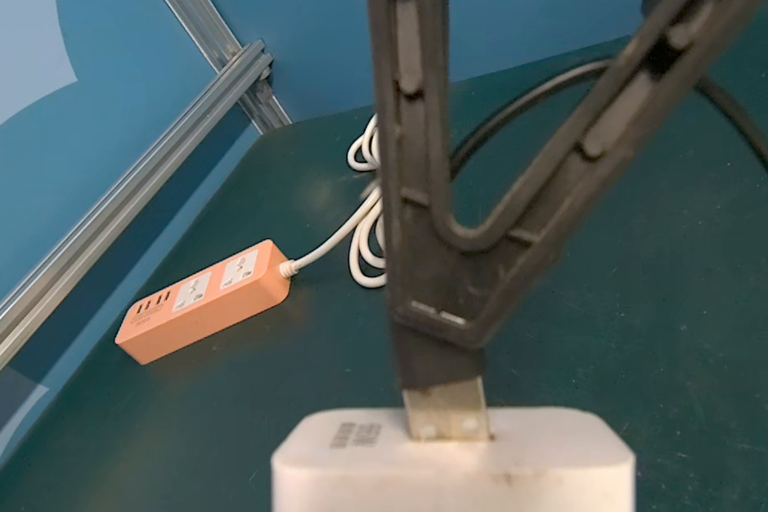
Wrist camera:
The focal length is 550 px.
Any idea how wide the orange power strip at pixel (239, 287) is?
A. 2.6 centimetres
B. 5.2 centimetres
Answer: B
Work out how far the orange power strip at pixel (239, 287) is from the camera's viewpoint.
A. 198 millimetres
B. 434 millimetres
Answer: B
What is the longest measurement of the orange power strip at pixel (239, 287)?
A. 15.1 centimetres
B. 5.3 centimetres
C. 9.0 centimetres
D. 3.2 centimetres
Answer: A
